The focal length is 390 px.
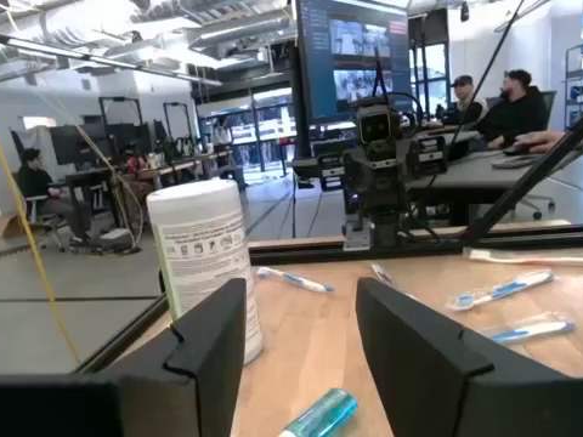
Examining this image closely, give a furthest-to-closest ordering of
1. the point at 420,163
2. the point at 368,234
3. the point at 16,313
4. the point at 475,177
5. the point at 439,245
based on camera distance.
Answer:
the point at 16,313 → the point at 475,177 → the point at 368,234 → the point at 439,245 → the point at 420,163

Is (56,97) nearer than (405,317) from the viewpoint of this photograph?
No

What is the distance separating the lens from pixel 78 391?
0.03 meters

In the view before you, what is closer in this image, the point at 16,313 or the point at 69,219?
the point at 16,313

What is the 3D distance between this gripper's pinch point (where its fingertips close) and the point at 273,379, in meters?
0.35

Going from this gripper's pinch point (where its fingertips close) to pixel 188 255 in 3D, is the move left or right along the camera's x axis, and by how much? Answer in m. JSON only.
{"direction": "left", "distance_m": 0.111}

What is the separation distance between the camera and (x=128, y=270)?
12.164 feet

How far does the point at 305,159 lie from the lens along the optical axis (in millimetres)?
1422

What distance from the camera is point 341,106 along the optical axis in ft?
4.65

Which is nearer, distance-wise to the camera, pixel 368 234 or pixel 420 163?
pixel 420 163

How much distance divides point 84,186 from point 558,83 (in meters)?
5.72

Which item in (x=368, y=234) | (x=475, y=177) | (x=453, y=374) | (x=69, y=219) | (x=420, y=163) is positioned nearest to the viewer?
(x=453, y=374)

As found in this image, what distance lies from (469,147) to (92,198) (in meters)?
4.44

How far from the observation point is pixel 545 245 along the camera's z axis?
698mm

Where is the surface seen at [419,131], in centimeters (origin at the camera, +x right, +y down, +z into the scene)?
(19.0, -12.9, 60.1)

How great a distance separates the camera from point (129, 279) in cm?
342.4

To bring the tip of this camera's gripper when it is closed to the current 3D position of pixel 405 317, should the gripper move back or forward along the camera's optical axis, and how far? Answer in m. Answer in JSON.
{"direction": "back", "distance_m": 0.029}

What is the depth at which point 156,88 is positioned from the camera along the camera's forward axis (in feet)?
18.53

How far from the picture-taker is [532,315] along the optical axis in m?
0.49

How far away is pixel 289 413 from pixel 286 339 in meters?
0.14

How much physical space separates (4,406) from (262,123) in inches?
222.17

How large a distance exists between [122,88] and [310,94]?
205.07 inches

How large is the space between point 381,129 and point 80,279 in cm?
374.3

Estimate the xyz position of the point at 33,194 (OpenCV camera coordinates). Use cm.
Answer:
(-319.4, -29.4, 463.1)

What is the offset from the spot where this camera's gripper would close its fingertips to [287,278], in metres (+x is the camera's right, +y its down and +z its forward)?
(-0.010, 0.087, 0.594)

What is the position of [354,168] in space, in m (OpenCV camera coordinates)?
(0.093, -0.076, 0.601)

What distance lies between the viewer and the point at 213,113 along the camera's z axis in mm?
5511
